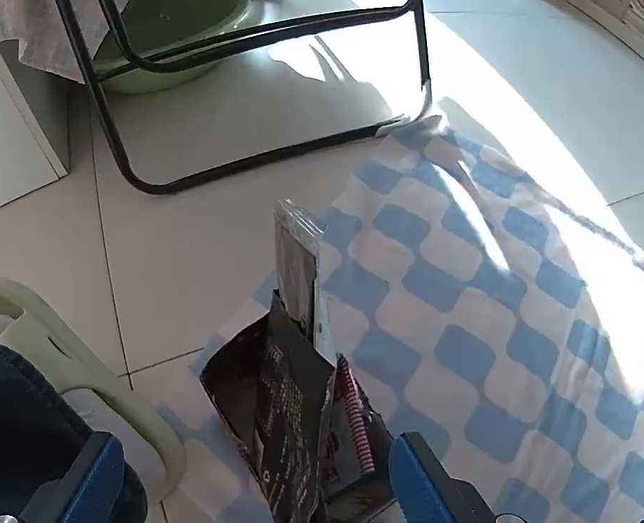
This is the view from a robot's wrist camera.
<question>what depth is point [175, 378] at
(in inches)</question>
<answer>That's 12.5 in.</answer>
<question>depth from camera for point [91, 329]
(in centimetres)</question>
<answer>Looks like 29.3 cm.</answer>
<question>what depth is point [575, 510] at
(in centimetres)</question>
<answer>Around 27.1 cm.</answer>
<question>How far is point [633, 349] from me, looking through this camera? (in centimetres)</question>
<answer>Estimated at 35.4 cm.</answer>
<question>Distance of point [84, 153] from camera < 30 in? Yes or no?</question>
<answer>yes</answer>
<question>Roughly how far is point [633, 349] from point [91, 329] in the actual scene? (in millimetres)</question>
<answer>495 mm</answer>
